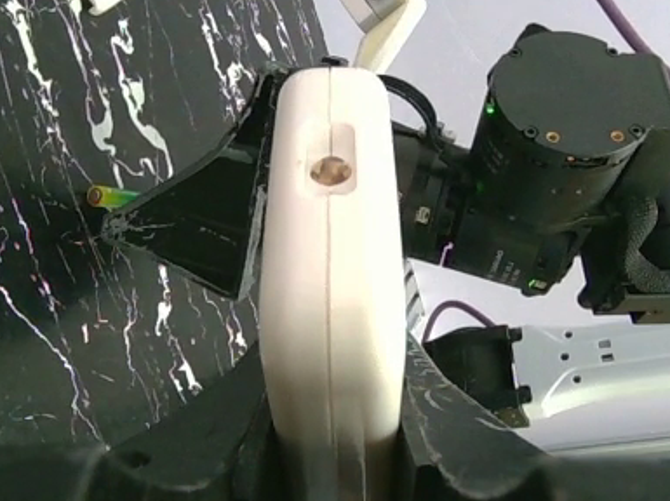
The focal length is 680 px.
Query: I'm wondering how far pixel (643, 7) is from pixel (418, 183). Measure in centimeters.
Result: 56.0 centimeters
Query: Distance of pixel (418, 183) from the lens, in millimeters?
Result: 292 millimeters
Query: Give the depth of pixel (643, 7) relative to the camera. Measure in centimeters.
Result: 71.1 centimeters
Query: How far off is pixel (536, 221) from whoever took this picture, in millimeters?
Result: 258 millimeters
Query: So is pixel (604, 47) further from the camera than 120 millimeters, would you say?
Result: Yes
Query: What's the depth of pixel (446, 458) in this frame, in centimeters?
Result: 7.6 centimeters
